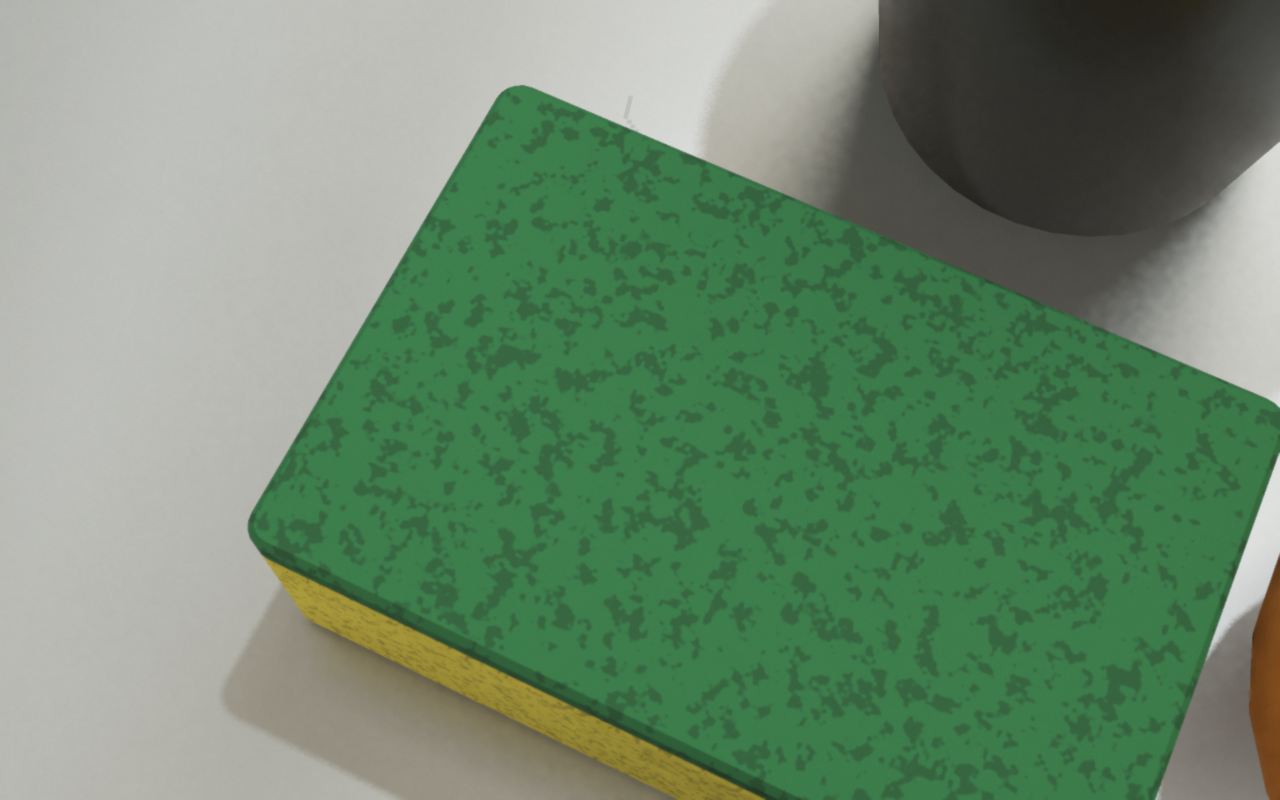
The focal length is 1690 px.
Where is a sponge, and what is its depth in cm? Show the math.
Position in the image: (762, 490)
Endpoints: (355, 337), (1193, 692)
Size in the image = sqrt((1193 - 355)**2 + (692 - 337)**2) = 910 px
Real size ~ 11.0 cm
Distance = focal length * real size / size in the image = 1690 * 11.0 / 910 = 20.4 cm
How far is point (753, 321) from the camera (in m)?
0.21
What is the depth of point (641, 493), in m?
0.20
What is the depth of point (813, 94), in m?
0.27
